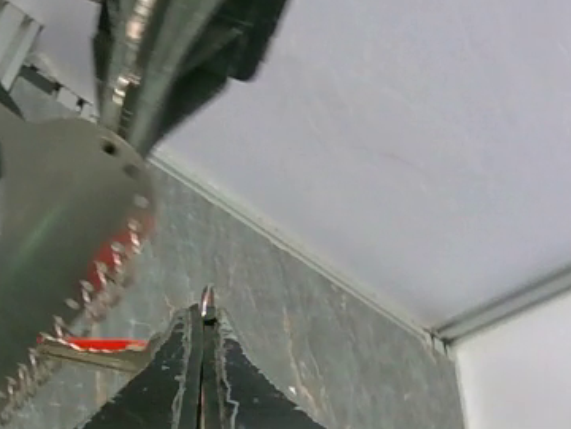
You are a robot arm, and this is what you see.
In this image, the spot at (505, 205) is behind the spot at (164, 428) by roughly 80.6 centimetres.
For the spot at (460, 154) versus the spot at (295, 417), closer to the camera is the spot at (295, 417).
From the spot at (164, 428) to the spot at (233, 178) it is 78.7 centimetres.
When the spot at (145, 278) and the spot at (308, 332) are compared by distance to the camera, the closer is the spot at (145, 278).
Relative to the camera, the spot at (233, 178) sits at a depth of 86.4 centimetres.
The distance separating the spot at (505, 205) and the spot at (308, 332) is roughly 30.3 centimetres.
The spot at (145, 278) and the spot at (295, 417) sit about 57.0 centimetres from each other.
